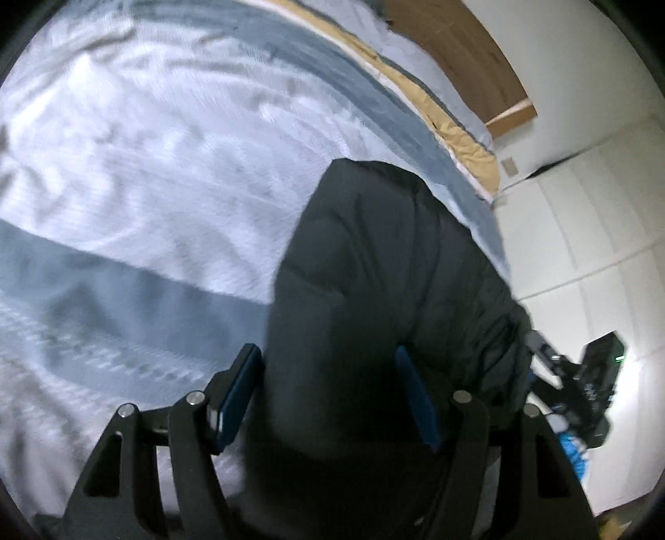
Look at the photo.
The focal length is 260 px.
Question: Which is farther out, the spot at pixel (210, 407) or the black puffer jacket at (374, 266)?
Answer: black puffer jacket at (374, 266)

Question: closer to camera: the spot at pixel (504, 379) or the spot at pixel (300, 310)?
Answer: spot at pixel (300, 310)

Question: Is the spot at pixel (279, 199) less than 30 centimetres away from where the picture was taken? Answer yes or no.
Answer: yes

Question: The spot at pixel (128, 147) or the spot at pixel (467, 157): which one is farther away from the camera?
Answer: spot at pixel (467, 157)

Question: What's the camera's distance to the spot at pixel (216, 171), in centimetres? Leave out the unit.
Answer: 15.4

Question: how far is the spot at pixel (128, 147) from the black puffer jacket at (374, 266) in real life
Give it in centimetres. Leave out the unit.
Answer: 17.9

